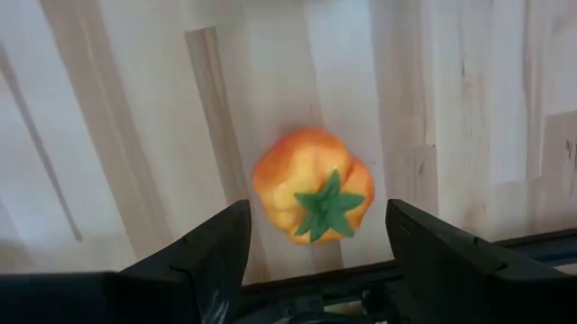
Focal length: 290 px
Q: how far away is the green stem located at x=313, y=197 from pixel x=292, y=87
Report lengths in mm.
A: About 88 millimetres.
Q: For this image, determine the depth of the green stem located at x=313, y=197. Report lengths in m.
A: About 0.177 metres.
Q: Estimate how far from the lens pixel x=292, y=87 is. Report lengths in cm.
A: About 21.7 centimetres.
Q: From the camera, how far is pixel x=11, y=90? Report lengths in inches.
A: About 8.2 inches.
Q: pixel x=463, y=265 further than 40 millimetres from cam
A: Yep.
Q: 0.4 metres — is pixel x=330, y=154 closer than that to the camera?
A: Yep.
